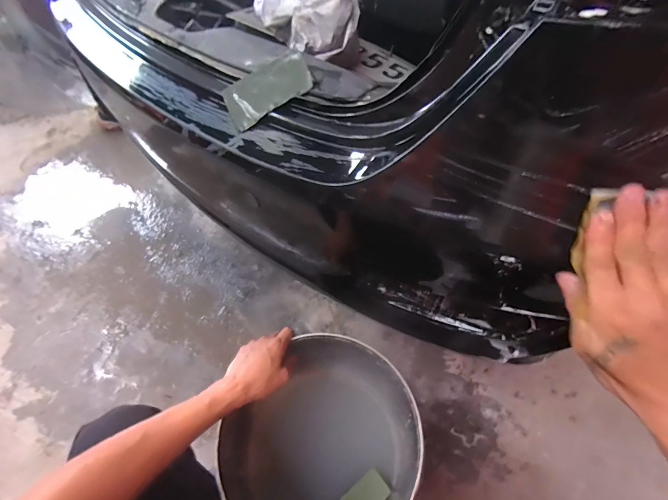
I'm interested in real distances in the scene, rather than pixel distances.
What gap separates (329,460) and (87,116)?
185.7cm

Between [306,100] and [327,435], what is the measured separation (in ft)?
1.96

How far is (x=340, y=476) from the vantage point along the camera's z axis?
60.1cm

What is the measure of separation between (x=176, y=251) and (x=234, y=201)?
0.34 m

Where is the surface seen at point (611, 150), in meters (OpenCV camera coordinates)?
(0.219, -0.079, 0.258)

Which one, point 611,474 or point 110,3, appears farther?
point 611,474

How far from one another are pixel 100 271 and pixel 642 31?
1313mm

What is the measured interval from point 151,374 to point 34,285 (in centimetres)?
56.2

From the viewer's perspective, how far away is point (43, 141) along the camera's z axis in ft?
5.07

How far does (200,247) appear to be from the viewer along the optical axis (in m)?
1.14

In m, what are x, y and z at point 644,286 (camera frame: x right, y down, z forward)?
(0.243, 0.029, 0.256)

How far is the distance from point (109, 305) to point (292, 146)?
3.050 feet

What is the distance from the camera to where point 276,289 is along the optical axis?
40.72 inches

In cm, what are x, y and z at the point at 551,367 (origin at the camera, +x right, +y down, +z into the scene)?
(56.7, 30.6, 84.9)

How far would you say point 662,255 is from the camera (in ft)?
0.84

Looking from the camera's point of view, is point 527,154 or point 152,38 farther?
point 152,38

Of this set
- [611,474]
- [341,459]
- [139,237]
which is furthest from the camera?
[139,237]

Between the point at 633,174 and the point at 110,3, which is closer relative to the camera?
the point at 633,174

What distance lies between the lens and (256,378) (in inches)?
19.10

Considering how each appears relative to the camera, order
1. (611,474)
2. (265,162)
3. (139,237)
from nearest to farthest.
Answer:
(265,162)
(611,474)
(139,237)

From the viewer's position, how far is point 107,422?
453 millimetres

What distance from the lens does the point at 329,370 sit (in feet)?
2.23

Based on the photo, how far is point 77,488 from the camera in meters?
0.32
